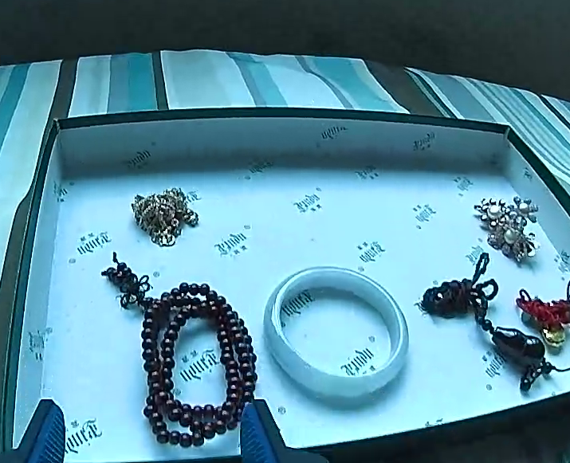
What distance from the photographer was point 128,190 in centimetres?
27.9

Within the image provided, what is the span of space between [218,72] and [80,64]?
14.1 centimetres

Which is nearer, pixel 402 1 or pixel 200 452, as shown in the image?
pixel 200 452

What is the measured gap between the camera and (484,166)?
36.9 centimetres

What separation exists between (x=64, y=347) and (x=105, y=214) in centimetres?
8.9

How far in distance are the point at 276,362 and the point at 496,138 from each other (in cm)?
26.4

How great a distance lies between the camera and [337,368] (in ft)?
0.701

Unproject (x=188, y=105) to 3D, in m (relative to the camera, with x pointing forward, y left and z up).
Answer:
(0.372, 0.072, 0.100)

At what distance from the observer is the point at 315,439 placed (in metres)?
0.186

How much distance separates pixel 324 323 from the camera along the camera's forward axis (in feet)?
0.758

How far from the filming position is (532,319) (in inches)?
10.17

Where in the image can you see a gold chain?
(164, 215)

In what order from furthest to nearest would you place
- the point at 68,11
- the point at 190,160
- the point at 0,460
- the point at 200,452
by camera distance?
1. the point at 68,11
2. the point at 190,160
3. the point at 200,452
4. the point at 0,460

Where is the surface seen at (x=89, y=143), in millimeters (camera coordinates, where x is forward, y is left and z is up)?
(281, 117, 56)

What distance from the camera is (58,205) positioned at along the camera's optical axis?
258mm

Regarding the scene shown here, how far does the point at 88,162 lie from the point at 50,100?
14.8 centimetres

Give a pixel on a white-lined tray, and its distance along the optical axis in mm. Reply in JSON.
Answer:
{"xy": [274, 137], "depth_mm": 314}

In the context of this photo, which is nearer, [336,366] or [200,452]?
[200,452]

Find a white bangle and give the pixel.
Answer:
[338,332]

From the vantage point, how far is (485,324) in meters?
0.239
